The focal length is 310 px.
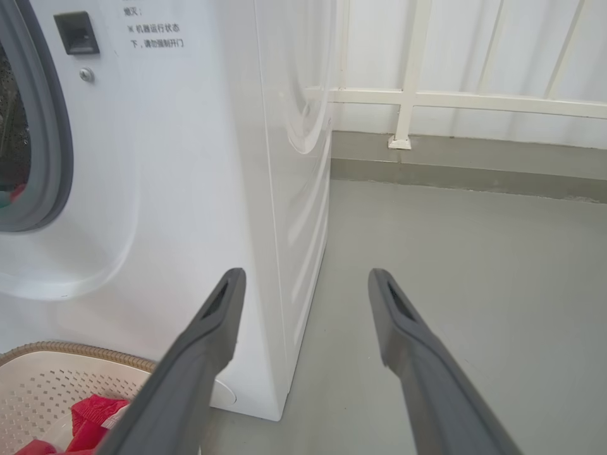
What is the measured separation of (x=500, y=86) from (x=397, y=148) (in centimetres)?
35.8

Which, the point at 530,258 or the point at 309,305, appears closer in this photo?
the point at 309,305

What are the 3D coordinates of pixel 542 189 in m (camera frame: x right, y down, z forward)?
(0.736, -0.118, 0.968)

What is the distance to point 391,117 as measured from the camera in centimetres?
113.7

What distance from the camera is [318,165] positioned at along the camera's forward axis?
510mm

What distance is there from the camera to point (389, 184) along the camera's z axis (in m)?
1.05

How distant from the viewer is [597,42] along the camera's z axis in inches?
35.25

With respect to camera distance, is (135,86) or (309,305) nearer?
(135,86)

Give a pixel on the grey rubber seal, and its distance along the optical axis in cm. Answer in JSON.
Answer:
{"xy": [54, 145], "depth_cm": 23.4}

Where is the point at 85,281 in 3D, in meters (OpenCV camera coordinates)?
(-0.234, 0.057, 0.319)

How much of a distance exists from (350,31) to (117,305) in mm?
1043

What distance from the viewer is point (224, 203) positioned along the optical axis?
21.2 cm

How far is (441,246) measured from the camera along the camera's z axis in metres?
0.79

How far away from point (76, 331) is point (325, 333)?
0.39 m

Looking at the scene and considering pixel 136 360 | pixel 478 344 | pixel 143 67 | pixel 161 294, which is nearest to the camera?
pixel 143 67

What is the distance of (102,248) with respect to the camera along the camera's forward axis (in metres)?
0.29

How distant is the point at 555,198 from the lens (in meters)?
0.97

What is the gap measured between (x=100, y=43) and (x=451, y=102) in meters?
1.06
